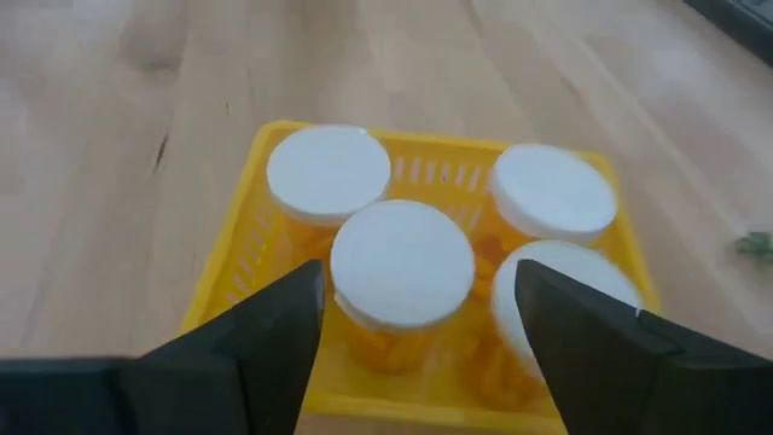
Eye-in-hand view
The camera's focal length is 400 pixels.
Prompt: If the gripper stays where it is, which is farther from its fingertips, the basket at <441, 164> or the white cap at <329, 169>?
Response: The basket

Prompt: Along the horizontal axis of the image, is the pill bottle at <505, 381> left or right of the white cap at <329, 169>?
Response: Right

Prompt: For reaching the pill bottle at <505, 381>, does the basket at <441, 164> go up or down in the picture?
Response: Down

